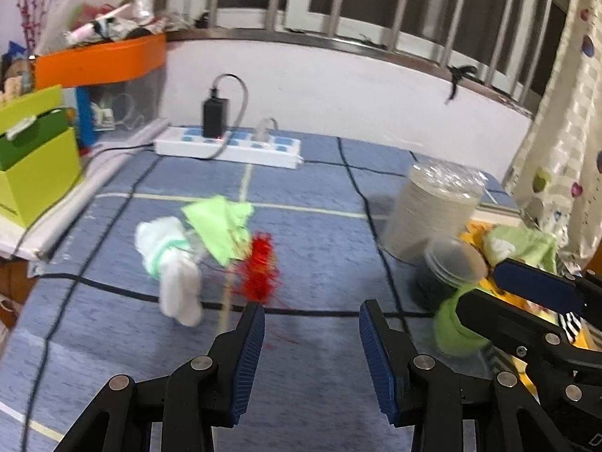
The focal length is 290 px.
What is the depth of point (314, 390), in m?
0.199
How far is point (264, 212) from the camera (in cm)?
35.9
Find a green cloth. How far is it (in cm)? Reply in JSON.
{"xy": [218, 223], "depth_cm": 30.1}
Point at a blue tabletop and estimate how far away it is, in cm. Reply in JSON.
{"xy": [310, 429], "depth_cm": 17.4}
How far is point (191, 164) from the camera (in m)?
0.429
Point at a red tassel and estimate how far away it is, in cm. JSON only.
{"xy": [260, 267], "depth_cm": 26.8}
